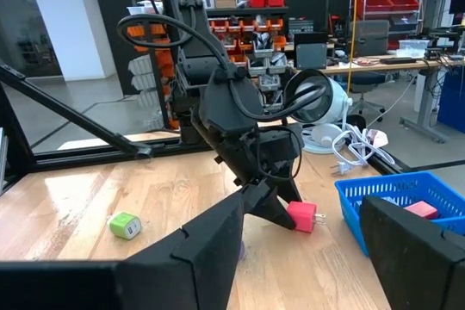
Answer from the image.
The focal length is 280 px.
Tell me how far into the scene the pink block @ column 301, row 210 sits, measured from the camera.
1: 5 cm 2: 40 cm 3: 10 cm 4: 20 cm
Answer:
2
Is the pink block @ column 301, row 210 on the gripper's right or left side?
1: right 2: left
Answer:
1
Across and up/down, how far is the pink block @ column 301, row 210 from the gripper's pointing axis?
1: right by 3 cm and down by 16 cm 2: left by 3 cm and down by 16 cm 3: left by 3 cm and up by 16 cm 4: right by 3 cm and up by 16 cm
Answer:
1
